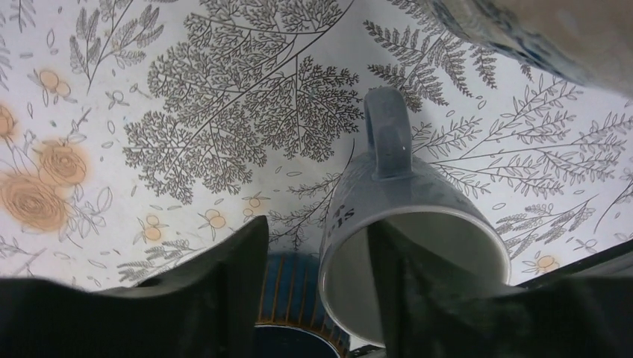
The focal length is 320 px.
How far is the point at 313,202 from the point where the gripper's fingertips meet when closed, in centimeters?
5.5

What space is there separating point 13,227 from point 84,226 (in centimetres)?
5.0

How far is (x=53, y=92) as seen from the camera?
177 millimetres

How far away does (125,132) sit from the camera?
7.34 inches

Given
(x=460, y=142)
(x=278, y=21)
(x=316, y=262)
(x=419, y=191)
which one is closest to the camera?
(x=419, y=191)

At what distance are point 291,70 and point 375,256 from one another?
0.105m

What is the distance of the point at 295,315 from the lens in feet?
0.567

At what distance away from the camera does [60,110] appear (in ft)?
0.596

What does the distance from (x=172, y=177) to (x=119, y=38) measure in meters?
0.080

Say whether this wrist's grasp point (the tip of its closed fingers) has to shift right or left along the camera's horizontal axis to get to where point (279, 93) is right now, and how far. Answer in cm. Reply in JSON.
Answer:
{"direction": "left", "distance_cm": 2.1}

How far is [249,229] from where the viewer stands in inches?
4.75

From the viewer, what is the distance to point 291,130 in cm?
18.3

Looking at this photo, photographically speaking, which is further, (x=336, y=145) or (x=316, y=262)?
(x=316, y=262)

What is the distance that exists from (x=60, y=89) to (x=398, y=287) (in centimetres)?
20.4

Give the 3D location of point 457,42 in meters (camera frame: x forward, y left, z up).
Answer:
(0.160, -0.069, 0.070)

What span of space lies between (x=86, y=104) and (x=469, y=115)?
0.701ft

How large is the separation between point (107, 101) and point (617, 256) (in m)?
0.337

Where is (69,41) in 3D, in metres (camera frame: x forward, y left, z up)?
(0.165, 0.130, 0.073)

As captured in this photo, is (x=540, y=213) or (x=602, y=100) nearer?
(x=602, y=100)

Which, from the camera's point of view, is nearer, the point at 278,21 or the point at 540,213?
the point at 278,21

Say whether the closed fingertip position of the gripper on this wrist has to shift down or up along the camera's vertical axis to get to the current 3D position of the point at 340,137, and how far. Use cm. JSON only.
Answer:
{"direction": "up", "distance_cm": 4.4}

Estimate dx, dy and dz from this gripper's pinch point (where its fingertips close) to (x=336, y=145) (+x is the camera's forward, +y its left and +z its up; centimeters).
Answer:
(3.8, -1.0, 4.0)

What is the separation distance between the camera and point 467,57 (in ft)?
0.536

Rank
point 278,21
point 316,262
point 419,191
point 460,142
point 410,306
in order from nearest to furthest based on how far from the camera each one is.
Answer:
1. point 410,306
2. point 419,191
3. point 278,21
4. point 460,142
5. point 316,262

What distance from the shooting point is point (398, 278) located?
8.7 cm

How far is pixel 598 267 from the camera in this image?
222 mm

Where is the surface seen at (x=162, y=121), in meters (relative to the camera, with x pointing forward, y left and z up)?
(0.183, 0.090, 0.035)
